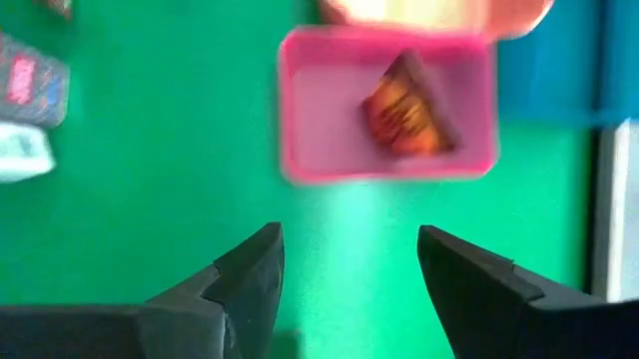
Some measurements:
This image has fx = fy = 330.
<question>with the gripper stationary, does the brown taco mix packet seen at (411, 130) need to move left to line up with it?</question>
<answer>Yes</answer>
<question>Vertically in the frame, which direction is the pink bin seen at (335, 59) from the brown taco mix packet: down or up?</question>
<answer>up</answer>
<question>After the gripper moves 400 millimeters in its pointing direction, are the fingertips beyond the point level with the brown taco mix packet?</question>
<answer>Yes</answer>
